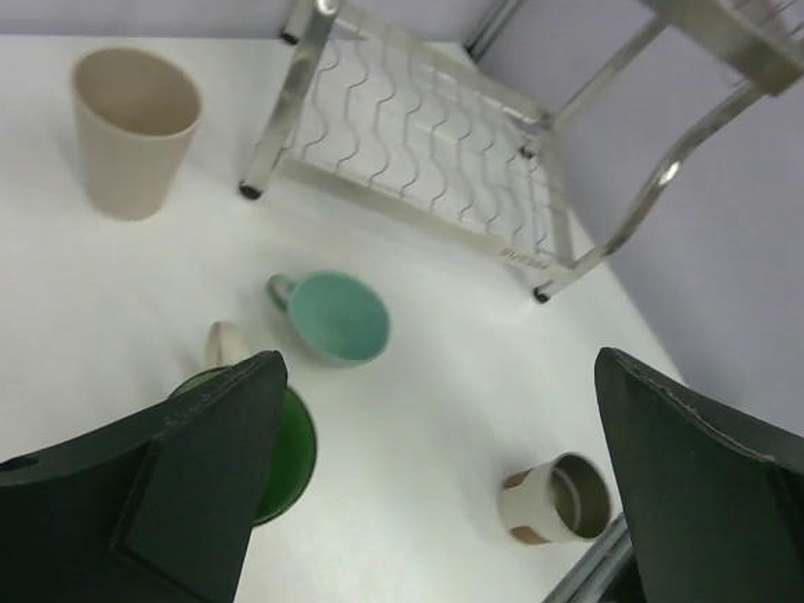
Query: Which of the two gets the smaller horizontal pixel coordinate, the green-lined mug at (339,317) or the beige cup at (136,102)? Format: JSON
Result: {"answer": "the beige cup"}
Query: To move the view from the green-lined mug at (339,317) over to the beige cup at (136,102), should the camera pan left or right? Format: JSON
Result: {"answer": "left"}
